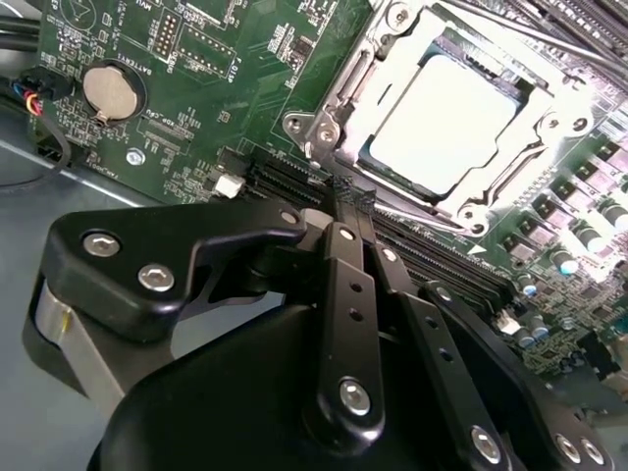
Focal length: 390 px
1. How far is the cpu cover at x=365, y=74 from me, looking through this camera?
5.3 inches.
2. How far is the green motherboard at x=197, y=88 from me, looking through this camera?
5.8 inches.
3. How far is the spot at pixel x=563, y=15 from me, looking through this camera?
4.9 inches.
4. How far is the spot at pixel x=538, y=62 from me, looking through this camera?
5.3 inches.
5. How far is the spot at pixel x=564, y=50 from me, looking through this camera?
5.2 inches.
6. How far is the spot at pixel x=542, y=43 from me, looking through this camera?
5.1 inches.
7. distance camera the spot at pixel x=314, y=428
2.4 inches.
8. depth from camera for the spot at pixel x=220, y=162
6.4 inches.
